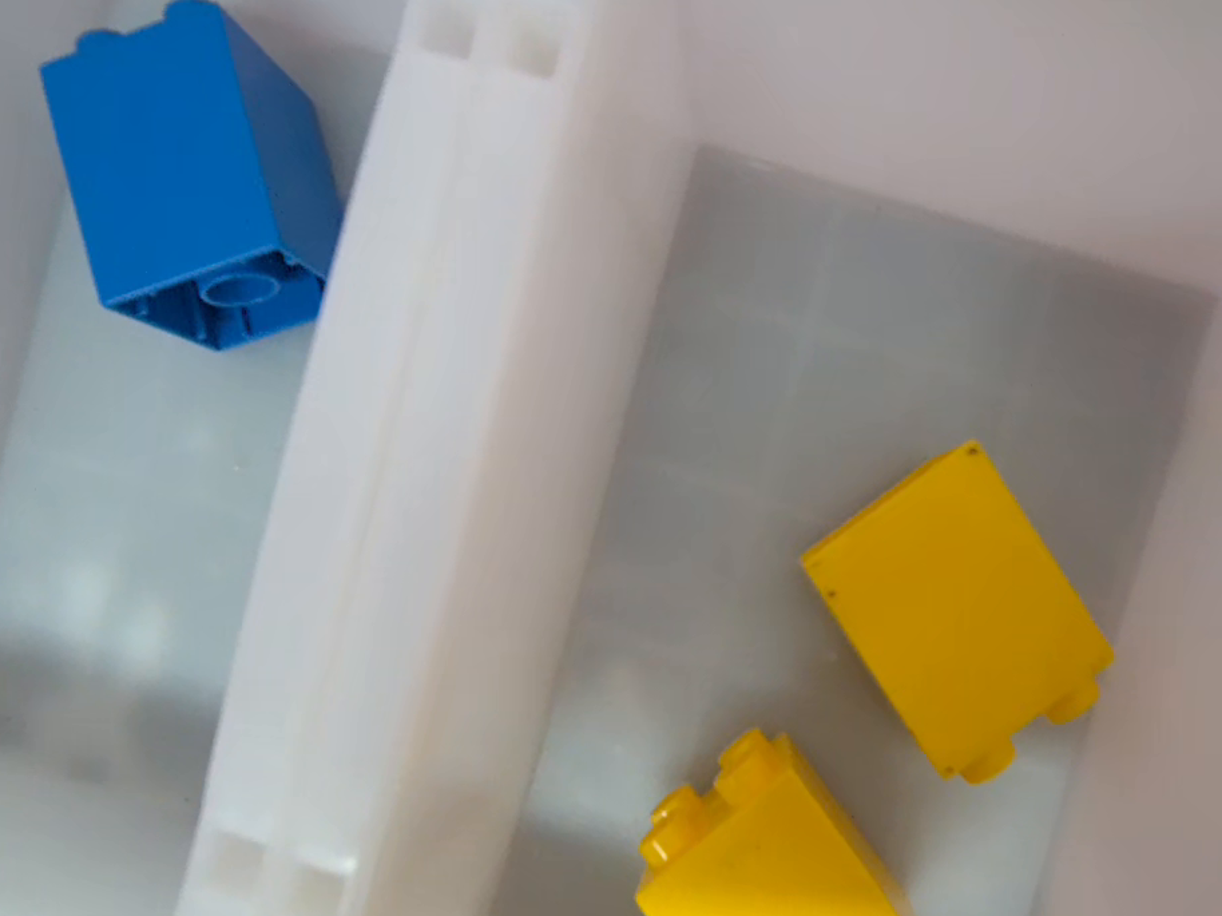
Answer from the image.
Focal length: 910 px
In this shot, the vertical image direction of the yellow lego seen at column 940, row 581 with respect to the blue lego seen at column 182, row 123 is down.
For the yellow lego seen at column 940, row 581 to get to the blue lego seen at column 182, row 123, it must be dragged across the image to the left.
